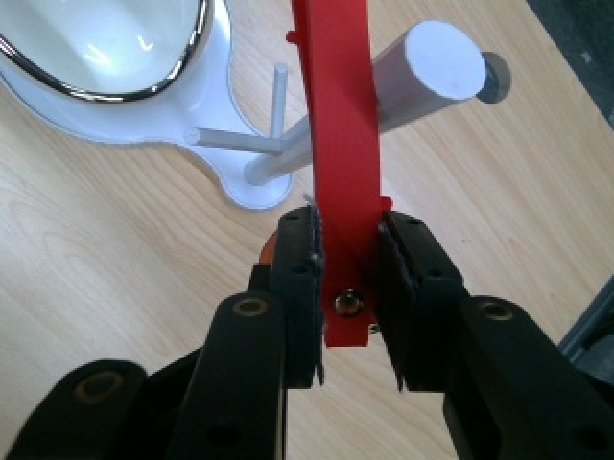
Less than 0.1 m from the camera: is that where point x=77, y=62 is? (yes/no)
no
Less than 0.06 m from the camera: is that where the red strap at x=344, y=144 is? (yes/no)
no
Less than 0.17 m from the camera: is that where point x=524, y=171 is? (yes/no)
no
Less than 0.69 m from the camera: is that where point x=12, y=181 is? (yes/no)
yes
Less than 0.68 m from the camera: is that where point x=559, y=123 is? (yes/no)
yes
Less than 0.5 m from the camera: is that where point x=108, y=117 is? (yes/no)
yes
